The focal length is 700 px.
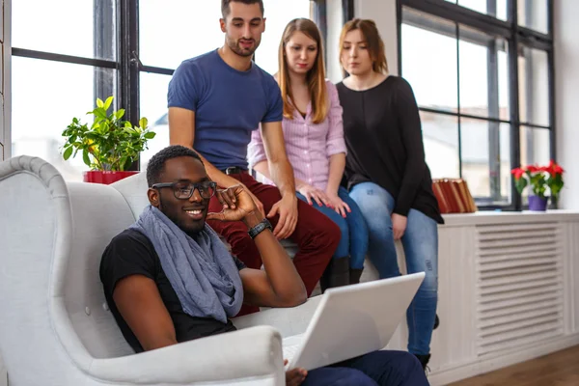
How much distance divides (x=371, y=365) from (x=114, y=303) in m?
0.67

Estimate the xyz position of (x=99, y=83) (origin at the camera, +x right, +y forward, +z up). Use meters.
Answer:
(-0.75, 2.77, 0.43)

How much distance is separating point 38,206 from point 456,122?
3.41 metres

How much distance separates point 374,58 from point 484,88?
1982mm

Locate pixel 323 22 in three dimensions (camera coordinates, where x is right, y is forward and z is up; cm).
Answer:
(19, 379, 92)

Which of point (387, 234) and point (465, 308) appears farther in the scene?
point (465, 308)

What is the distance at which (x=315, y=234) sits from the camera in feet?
7.88

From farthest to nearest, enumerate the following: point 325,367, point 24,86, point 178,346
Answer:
point 24,86
point 325,367
point 178,346

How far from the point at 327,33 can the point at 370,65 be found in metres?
0.80

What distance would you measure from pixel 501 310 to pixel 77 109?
8.31 feet

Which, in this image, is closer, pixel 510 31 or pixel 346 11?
pixel 346 11

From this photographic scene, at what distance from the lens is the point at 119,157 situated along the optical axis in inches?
89.5

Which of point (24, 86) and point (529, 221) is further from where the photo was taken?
point (529, 221)

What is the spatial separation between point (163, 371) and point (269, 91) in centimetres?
139

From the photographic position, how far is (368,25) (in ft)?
9.98

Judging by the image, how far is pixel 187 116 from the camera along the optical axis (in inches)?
91.1

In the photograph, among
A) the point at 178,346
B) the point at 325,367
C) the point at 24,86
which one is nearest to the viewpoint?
the point at 178,346

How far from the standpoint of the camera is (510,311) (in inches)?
156

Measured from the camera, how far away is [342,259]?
257 centimetres

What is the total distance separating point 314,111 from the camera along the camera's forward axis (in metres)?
2.79

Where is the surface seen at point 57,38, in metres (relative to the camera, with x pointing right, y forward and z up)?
(-0.87, 2.61, 0.58)

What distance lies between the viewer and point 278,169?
8.25 feet

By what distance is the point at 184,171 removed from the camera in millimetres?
1688
